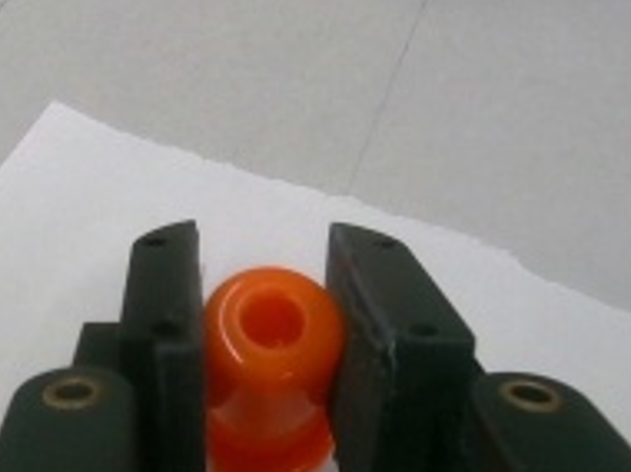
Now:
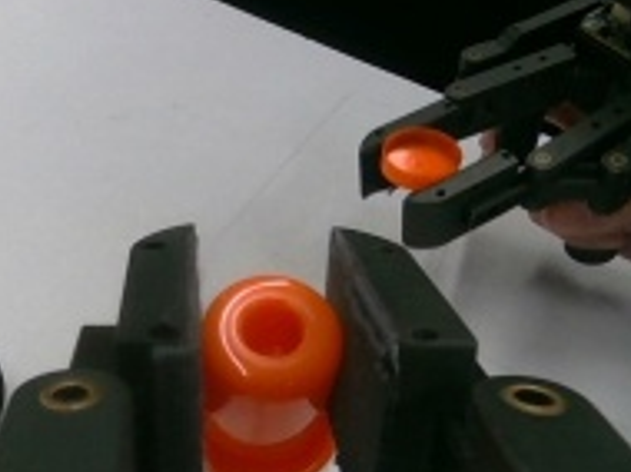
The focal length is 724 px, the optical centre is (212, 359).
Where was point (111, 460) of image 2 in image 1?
on the gripper
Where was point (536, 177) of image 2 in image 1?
moved
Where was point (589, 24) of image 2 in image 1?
out of view
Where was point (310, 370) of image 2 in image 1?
moved
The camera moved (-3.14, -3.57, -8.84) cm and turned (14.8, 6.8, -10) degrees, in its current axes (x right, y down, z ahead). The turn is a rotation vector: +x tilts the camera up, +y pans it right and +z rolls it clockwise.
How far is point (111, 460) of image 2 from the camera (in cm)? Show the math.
Match in image 1: it moves with the camera, so can't triangulate
Depth by eye ~ 6.5 cm
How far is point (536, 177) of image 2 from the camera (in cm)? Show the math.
Match in image 1: it moved, so can't triangulate
Depth by eye ~ 23.3 cm
